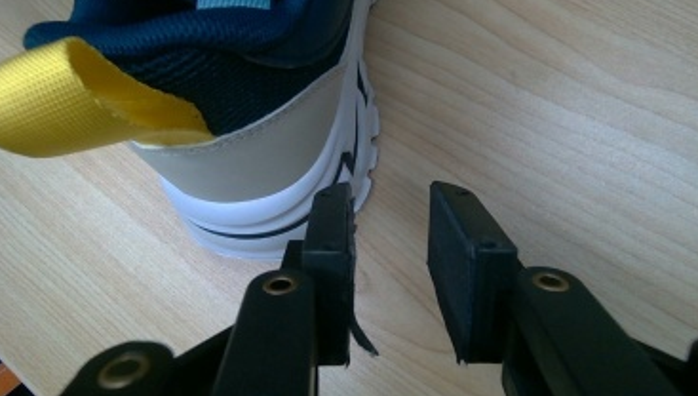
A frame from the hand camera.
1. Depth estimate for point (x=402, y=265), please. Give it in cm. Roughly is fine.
16 cm.
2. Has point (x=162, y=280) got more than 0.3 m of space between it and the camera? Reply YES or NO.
NO.
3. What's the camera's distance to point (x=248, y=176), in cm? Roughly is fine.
12 cm.
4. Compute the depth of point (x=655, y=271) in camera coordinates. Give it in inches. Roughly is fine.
6 in.
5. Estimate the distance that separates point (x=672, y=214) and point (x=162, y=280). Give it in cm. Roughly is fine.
20 cm.
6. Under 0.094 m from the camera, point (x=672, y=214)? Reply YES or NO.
NO.
